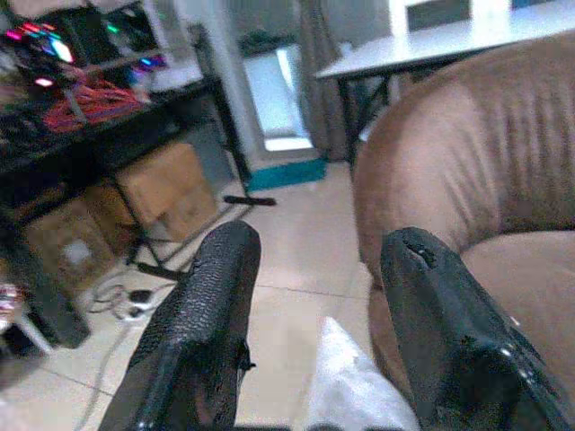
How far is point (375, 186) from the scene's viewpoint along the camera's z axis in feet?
2.255

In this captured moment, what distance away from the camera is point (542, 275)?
65.6 cm

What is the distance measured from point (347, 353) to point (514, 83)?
2.088 feet

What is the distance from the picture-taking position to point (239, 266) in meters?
0.075

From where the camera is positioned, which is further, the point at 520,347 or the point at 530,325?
the point at 530,325

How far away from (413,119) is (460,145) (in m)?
0.111

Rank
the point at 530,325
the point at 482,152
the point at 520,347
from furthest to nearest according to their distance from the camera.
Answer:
the point at 482,152
the point at 530,325
the point at 520,347

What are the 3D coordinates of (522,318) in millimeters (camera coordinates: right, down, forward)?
(372, 165, 582)

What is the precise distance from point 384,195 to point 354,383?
0.332 m

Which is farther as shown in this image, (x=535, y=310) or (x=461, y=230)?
(x=461, y=230)

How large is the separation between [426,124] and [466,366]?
0.745m

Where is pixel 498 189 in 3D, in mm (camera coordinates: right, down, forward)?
(438, -54, 767)

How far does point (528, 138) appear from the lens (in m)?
0.734

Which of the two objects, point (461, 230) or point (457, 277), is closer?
point (457, 277)

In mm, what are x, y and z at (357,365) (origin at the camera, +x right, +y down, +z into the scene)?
(115, 260, 633)

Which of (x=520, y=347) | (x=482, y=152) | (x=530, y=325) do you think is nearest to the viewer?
(x=520, y=347)

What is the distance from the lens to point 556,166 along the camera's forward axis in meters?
0.728

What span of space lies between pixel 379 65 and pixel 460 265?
3.374ft

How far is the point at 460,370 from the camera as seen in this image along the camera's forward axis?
2.41 inches

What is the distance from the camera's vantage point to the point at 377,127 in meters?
0.769

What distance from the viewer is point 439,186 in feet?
2.371

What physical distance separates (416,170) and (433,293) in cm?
66.9

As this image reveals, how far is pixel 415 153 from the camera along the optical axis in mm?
704
